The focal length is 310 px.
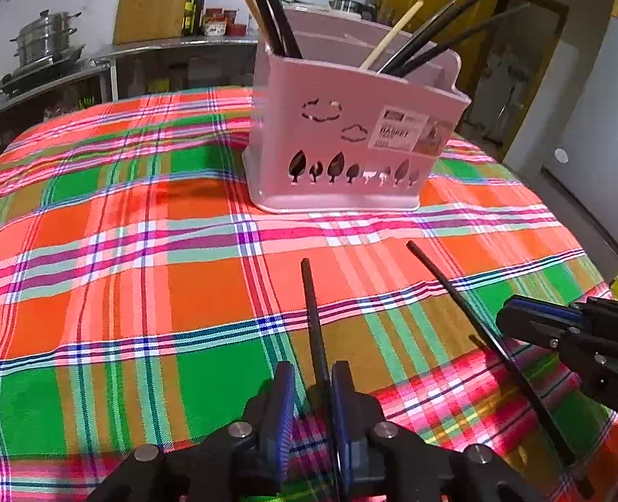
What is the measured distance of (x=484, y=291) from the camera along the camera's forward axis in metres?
0.20

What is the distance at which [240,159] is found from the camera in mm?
255

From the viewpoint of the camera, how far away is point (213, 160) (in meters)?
0.24

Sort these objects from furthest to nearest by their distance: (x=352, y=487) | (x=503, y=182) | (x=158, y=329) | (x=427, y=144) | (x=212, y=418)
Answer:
1. (x=503, y=182)
2. (x=427, y=144)
3. (x=158, y=329)
4. (x=212, y=418)
5. (x=352, y=487)

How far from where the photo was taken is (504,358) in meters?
0.16

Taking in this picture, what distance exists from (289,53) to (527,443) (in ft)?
0.85

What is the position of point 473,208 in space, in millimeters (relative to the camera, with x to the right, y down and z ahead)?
(166, -47, 280)

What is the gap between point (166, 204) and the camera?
0.648ft

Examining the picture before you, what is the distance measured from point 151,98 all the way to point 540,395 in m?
0.58

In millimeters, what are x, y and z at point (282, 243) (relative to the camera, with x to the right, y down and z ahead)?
(-16, -5, 192)

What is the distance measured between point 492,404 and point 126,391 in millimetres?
192

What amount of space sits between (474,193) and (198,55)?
139.0cm

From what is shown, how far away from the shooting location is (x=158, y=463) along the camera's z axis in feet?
0.18

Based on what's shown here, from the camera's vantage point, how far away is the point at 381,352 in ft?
0.49

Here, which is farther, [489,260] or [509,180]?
[509,180]

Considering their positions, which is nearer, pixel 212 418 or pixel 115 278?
pixel 212 418

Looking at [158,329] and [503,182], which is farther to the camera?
[503,182]

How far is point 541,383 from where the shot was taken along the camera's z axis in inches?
5.81

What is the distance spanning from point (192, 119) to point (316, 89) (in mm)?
208

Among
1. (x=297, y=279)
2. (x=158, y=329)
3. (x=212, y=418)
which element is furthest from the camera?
(x=297, y=279)

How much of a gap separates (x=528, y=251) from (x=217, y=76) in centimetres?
147.8

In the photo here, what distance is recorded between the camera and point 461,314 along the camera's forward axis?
0.18 m

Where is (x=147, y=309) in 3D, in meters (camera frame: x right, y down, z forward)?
(-0.084, 0.028, 0.141)
